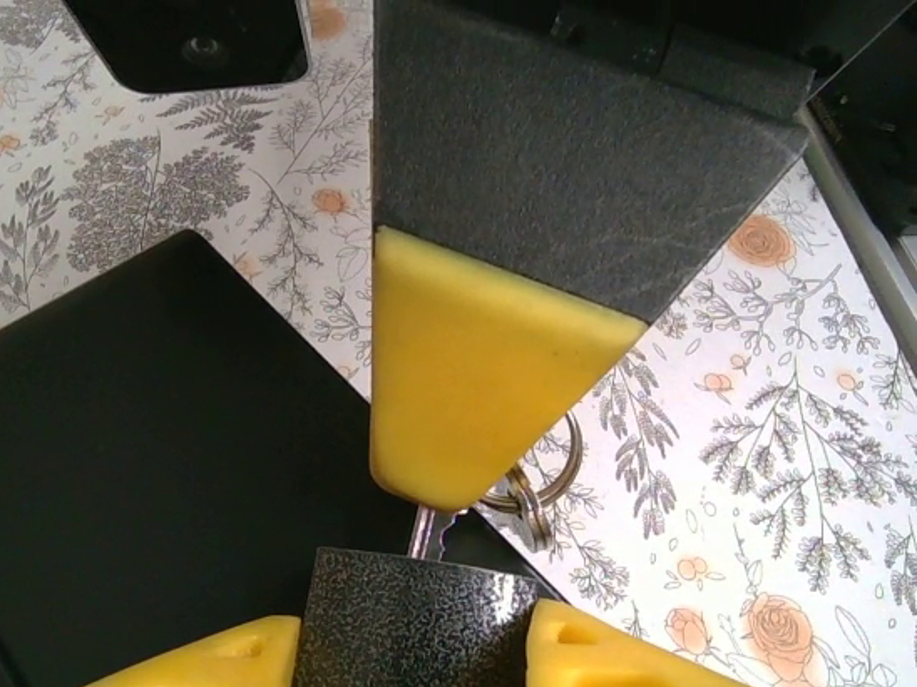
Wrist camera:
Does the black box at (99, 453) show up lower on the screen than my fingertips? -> no
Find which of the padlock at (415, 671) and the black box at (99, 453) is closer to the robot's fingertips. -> the padlock
